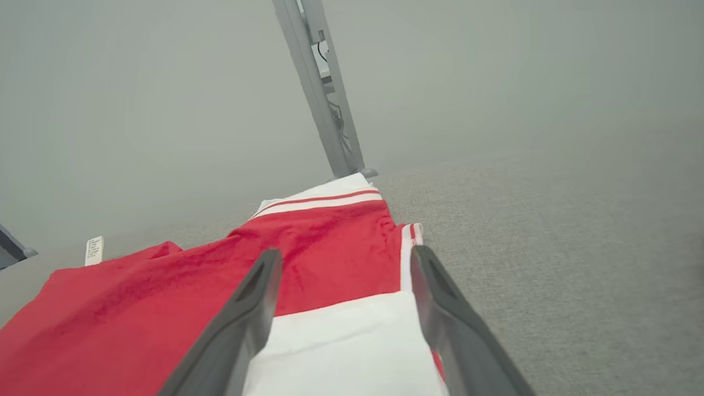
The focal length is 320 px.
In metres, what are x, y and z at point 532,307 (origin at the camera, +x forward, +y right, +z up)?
(0.173, 0.100, -0.061)

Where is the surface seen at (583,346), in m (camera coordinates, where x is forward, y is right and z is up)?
(0.150, 0.113, -0.072)

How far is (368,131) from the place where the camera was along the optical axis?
0.631m

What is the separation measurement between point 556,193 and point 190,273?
0.297m

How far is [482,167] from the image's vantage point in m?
0.314

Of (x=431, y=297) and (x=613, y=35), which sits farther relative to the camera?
(x=613, y=35)

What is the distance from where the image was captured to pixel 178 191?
0.728 meters

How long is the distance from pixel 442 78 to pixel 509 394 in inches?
22.75

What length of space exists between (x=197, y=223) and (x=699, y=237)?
0.448 metres

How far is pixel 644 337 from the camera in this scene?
147 millimetres

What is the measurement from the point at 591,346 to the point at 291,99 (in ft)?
1.876

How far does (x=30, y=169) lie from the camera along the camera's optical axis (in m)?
0.727

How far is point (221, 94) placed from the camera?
0.611 meters

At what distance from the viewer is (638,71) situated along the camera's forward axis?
0.530m

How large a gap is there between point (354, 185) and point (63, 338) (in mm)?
268

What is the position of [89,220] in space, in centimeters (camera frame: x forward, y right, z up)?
(79.5, -68.1, -5.6)

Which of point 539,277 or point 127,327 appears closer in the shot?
point 539,277

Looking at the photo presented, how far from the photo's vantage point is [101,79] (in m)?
0.608

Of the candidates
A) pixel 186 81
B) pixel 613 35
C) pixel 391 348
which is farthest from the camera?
pixel 186 81

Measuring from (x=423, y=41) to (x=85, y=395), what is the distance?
597 mm

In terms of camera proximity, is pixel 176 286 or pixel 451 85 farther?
pixel 451 85

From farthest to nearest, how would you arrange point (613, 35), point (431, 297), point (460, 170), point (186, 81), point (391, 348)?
point (186, 81), point (613, 35), point (460, 170), point (391, 348), point (431, 297)

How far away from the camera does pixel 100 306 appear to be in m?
0.242
